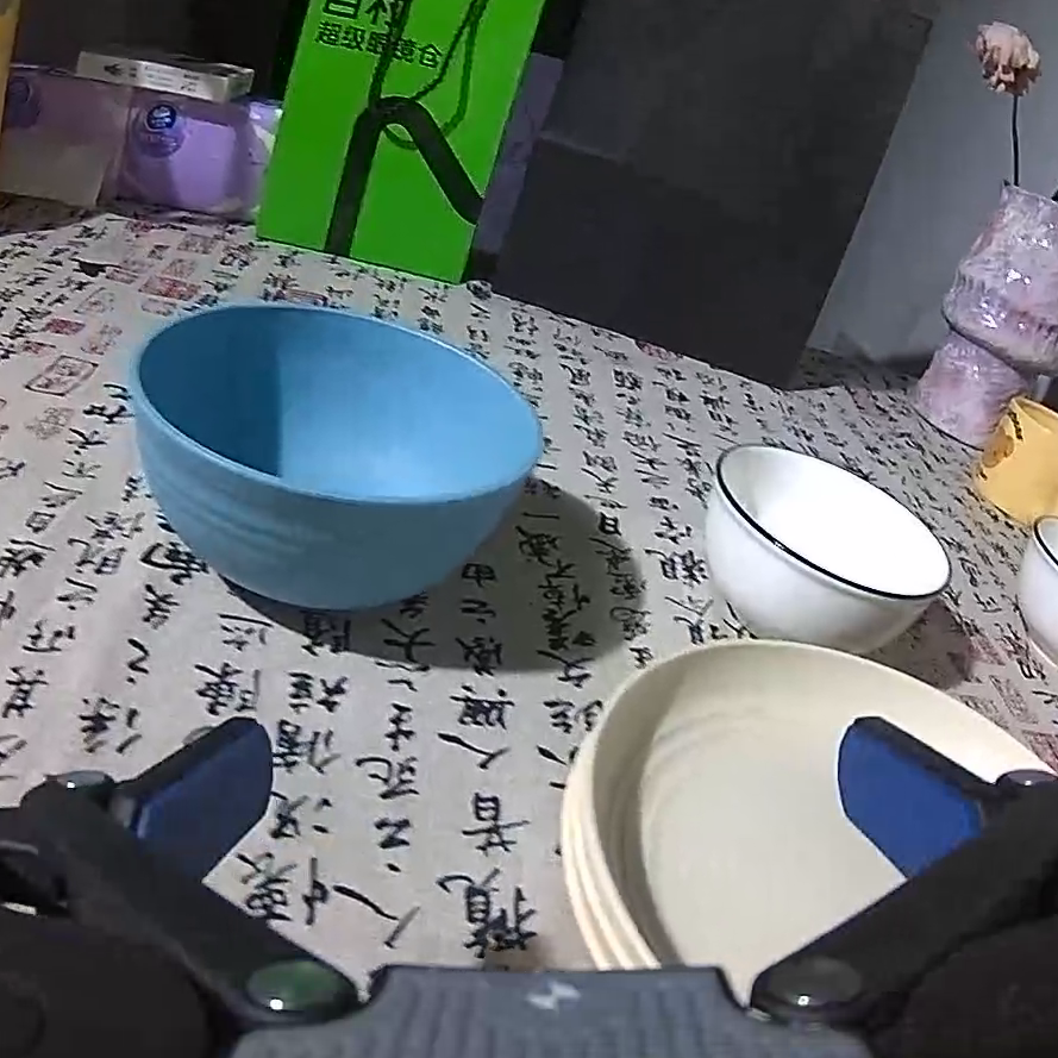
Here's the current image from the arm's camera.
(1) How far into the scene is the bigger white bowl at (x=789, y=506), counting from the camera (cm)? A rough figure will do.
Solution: 44
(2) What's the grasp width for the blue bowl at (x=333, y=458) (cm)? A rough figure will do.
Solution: 12
